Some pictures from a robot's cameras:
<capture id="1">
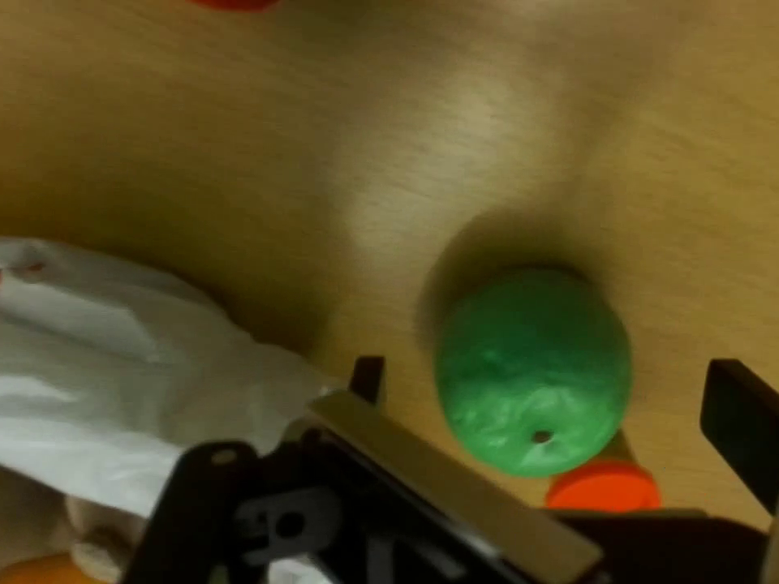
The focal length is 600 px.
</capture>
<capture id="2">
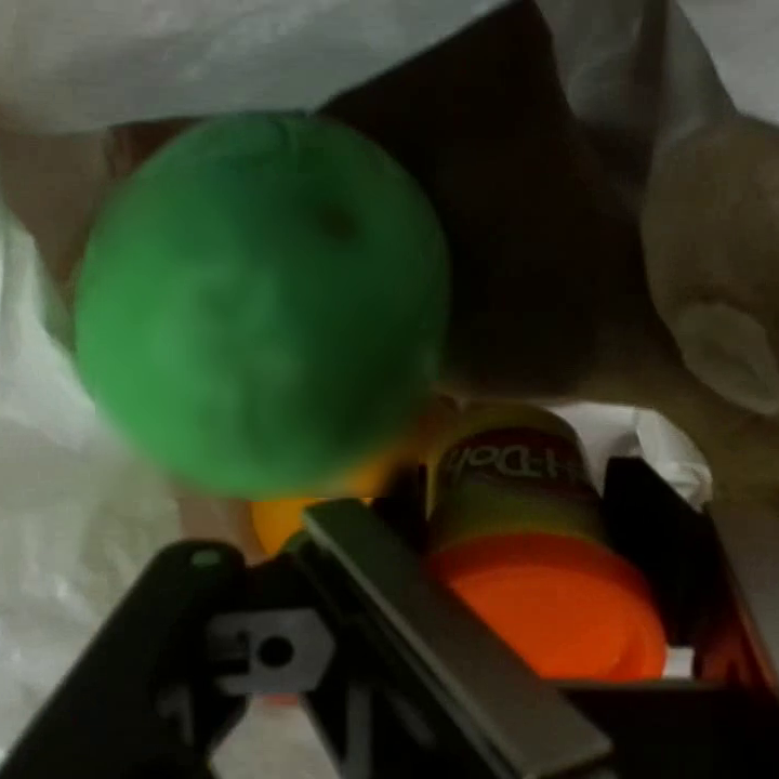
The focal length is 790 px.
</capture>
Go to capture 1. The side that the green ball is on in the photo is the right.
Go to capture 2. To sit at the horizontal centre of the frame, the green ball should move right.
